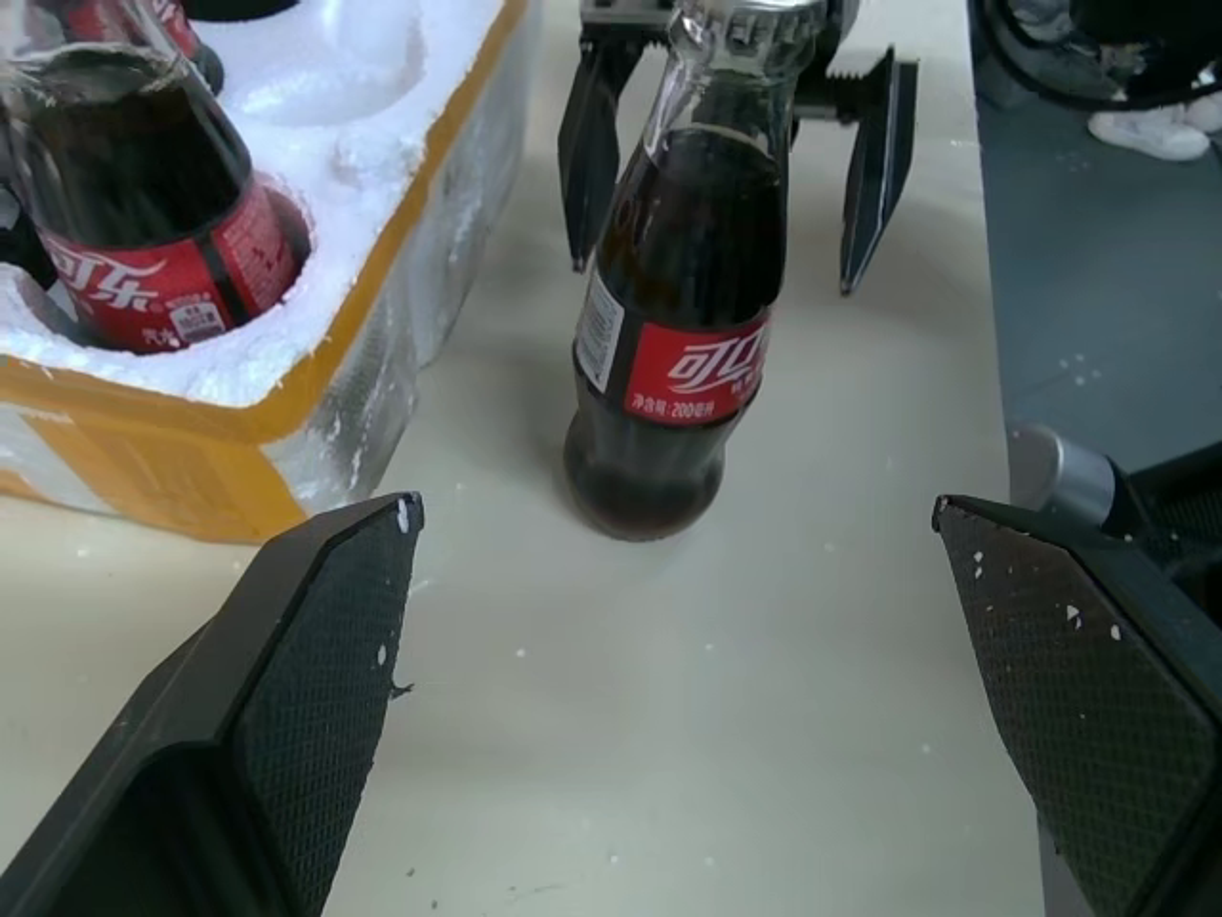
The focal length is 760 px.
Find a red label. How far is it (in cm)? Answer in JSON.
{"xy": [694, 377], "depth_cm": 18.7}
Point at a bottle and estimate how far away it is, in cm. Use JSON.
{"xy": [690, 256], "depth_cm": 16.6}
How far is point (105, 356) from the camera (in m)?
0.160
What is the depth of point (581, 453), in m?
0.240
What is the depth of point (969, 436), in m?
0.299
